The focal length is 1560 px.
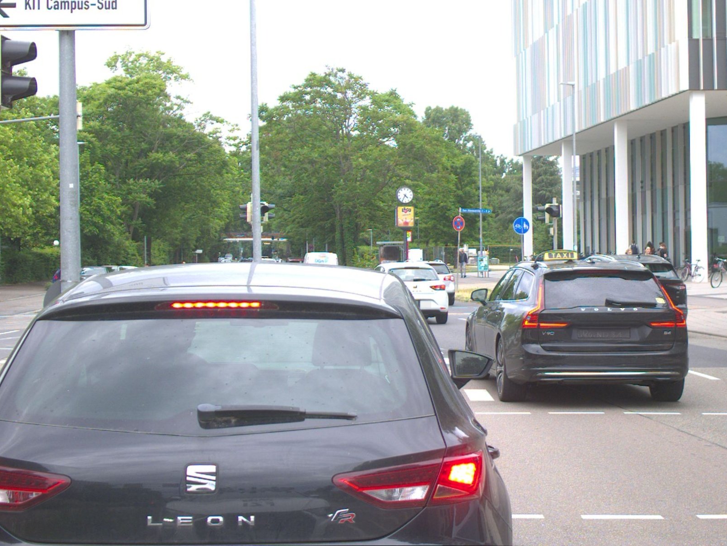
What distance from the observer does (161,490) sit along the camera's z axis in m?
4.06

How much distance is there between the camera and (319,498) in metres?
4.05

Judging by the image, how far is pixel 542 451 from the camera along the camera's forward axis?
11941 millimetres

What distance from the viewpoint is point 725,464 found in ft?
36.7

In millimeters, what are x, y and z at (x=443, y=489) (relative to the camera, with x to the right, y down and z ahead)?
(212, 573, 4147)

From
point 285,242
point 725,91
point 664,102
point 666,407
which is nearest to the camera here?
point 666,407

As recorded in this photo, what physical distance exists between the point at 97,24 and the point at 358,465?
1254 centimetres

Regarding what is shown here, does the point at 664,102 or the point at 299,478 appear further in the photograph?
the point at 664,102

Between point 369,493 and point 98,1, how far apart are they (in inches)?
498

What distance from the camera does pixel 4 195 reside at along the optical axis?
73.2 meters

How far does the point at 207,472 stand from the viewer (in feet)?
13.1

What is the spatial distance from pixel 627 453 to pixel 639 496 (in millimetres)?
2003

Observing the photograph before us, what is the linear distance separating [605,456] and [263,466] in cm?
791

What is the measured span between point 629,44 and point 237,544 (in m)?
76.0

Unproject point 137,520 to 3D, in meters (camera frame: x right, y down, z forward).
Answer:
(-0.58, 0.64, 4.04)

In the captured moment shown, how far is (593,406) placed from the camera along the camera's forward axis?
15619 mm

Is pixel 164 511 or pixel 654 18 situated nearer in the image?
pixel 164 511

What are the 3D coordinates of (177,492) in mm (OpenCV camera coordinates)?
(-485, 568, 4066)

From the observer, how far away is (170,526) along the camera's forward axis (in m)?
4.03

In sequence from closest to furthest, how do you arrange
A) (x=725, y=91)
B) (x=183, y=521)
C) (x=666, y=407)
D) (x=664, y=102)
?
1. (x=183, y=521)
2. (x=666, y=407)
3. (x=725, y=91)
4. (x=664, y=102)

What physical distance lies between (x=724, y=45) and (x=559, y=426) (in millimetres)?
54930

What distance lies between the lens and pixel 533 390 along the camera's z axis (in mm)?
15101
